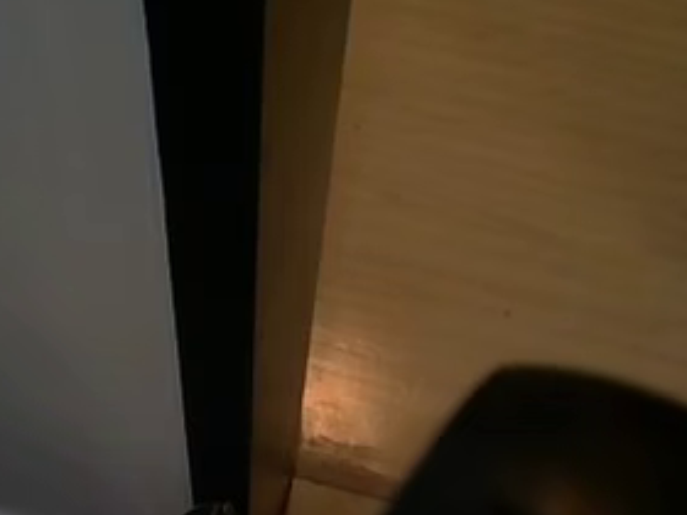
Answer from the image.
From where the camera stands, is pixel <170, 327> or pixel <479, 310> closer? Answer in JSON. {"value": "pixel <170, 327>"}
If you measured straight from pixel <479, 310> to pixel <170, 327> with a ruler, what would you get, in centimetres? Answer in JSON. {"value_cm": 51.3}
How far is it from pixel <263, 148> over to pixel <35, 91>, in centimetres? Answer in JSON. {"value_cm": 6.8}
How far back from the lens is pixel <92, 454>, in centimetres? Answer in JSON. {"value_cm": 49.3}
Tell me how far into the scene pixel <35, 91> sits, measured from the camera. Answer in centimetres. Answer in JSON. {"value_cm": 28.1}
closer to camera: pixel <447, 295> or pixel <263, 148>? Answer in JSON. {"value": "pixel <263, 148>"}
